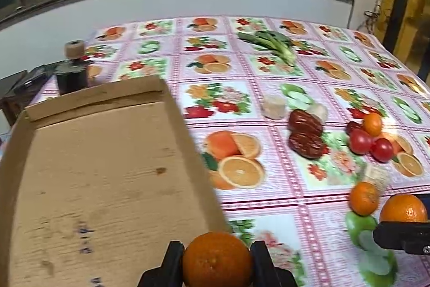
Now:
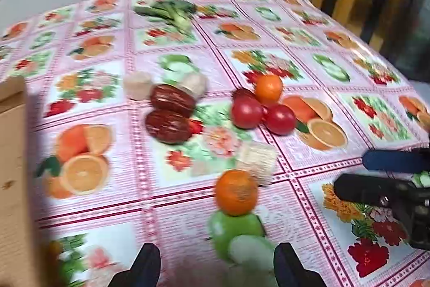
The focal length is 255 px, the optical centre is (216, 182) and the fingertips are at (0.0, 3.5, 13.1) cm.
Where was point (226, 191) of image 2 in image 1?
[362, 196]
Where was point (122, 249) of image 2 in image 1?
[285, 233]
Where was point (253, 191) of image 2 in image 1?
[377, 198]
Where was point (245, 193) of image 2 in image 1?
[374, 199]
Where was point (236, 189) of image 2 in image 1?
[369, 195]
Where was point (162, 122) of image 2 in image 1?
[307, 140]
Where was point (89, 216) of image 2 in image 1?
[253, 206]
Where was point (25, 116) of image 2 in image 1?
[171, 114]
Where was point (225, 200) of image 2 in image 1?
[360, 203]
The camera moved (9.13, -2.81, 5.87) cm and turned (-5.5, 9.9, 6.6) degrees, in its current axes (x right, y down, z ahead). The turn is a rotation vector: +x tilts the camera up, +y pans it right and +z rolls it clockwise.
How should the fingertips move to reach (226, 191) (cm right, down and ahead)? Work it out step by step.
Match in image 1: (362, 196)
Lens distortion: too large to triangulate
Estimated depth ≈ 17.3 cm
Right of the camera = (x - centre x) · depth / focal length = (226 - 216) · 17.3 / 255 = 0.7 cm
Down from the camera = (y - centre y) · depth / focal length = (191 - 182) · 17.3 / 255 = 0.6 cm
Offset = (right, down, depth) - fingertips = (0.7, 0.6, 17.3) - (0.0, 3.5, 13.1) = (0.7, -2.9, 4.2) cm
Would closing now pinch that exact spot? no
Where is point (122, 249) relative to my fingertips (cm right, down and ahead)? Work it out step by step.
Match in image 1: (285, 233)
Lens distortion: too large to triangulate
Estimated depth ≈ 16.5 cm
Right of the camera ≈ -6.6 cm
Down from the camera ≈ 4.6 cm
Offset = (right, down, depth) - fingertips = (-6.6, 4.6, 16.5) - (0.0, 3.5, 13.1) = (-6.6, 1.1, 3.4) cm
Would closing now pinch that exact spot? no
